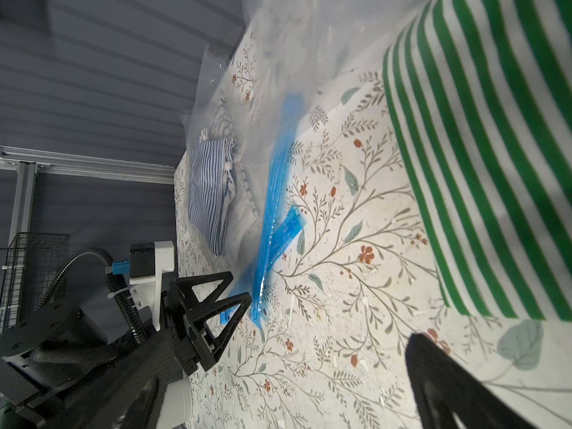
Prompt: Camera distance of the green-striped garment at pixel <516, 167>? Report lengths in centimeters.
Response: 10.2 centimeters

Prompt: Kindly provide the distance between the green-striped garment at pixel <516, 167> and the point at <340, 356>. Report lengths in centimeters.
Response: 20.8 centimeters

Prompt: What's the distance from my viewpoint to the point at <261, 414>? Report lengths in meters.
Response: 0.353 meters

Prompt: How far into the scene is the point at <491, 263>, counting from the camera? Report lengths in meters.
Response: 0.113 meters

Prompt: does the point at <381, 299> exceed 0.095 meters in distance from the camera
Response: yes

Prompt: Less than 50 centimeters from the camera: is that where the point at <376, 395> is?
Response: yes

